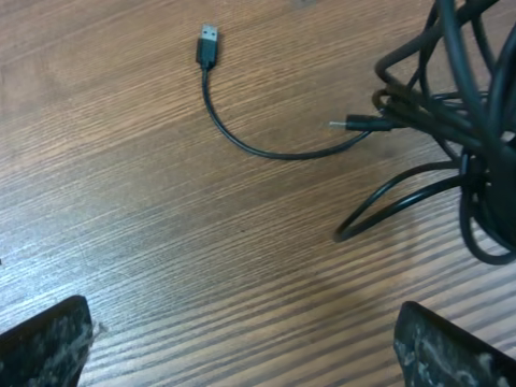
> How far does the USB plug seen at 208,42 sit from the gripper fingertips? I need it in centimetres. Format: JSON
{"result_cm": 21.4}
